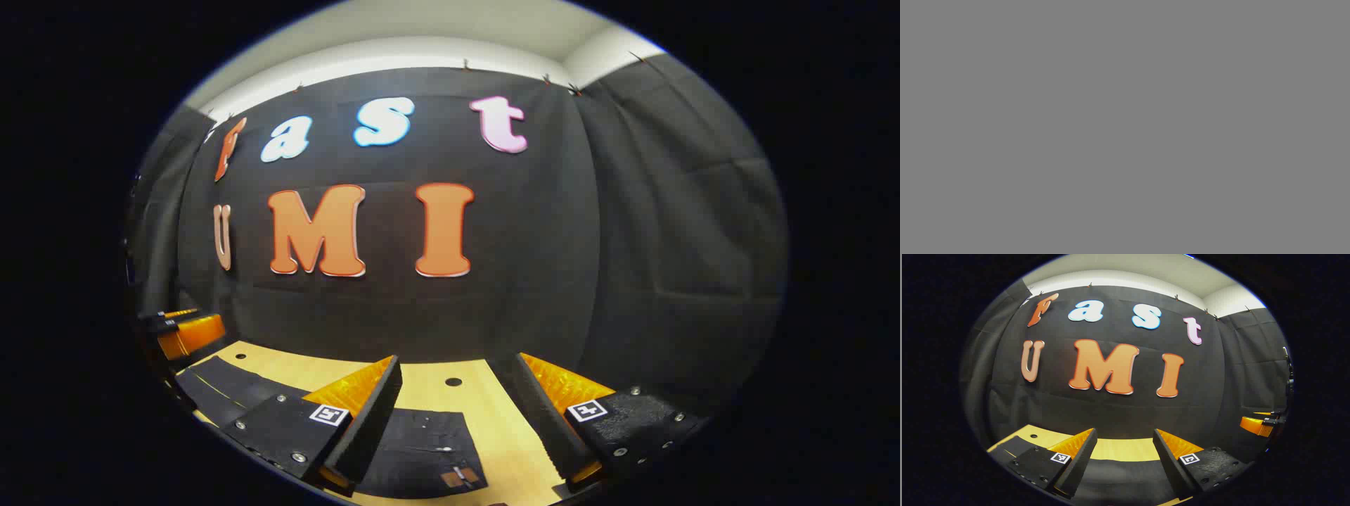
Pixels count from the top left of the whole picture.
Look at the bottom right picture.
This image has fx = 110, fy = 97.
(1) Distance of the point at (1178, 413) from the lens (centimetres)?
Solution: Approximately 70 cm.
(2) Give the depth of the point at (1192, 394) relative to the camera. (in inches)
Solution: The camera is 28 in from the point at (1192, 394).
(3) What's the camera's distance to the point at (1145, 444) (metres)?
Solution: 0.70 m from the camera.
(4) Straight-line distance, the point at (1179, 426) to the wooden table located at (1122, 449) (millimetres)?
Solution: Looks like 454 mm.
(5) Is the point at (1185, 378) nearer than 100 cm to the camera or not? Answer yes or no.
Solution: Yes.
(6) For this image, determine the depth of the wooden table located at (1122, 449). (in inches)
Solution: It's about 24 in away.
